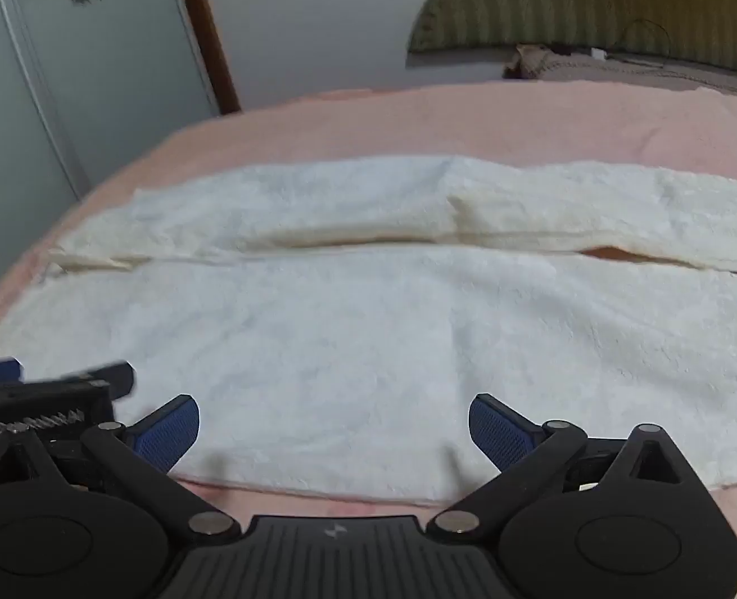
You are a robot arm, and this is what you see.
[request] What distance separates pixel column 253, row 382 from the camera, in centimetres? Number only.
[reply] 24.0
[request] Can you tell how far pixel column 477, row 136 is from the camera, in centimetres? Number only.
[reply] 40.2
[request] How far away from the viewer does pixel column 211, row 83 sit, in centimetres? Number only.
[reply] 152.4
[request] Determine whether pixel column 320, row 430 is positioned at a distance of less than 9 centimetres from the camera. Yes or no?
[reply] no
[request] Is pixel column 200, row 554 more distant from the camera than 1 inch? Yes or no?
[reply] yes
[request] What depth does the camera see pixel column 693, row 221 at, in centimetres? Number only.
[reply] 27.0
